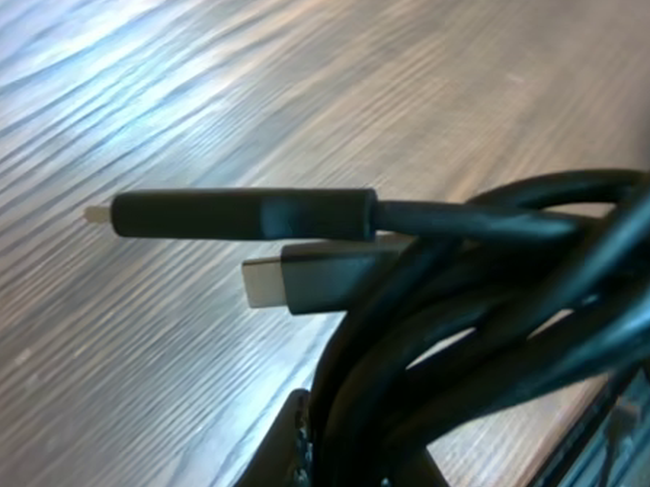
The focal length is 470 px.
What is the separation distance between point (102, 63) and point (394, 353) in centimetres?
18.2

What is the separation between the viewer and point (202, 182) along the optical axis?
0.702ft

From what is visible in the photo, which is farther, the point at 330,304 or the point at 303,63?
the point at 303,63

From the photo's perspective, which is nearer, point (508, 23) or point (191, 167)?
point (191, 167)

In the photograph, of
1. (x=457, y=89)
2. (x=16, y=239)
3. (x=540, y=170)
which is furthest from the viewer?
(x=540, y=170)

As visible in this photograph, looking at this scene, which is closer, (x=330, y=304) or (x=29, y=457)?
(x=330, y=304)

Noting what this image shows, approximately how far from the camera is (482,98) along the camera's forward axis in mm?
269

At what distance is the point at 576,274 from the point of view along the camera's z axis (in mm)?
61

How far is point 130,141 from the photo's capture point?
20.1cm

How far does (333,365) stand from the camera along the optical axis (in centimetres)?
7.9

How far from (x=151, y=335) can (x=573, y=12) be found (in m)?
0.309

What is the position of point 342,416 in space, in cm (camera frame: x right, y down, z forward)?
(0.3, 2.8, 7.5)

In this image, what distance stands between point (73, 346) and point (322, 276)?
16.5 cm

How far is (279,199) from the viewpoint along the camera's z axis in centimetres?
7.2

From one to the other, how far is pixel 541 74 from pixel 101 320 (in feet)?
0.913

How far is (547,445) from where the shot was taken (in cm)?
31.9

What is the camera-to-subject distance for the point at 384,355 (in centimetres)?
7.2

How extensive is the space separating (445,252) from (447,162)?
20.5 cm

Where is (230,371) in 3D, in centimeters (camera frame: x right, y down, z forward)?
(-4.5, 6.1, 22.8)

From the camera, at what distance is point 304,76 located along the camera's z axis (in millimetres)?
227

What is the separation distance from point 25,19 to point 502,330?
20.5 cm

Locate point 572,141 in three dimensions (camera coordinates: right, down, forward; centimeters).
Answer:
(16.3, -6.7, 30.1)

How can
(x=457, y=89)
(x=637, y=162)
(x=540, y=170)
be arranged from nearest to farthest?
(x=457, y=89), (x=540, y=170), (x=637, y=162)
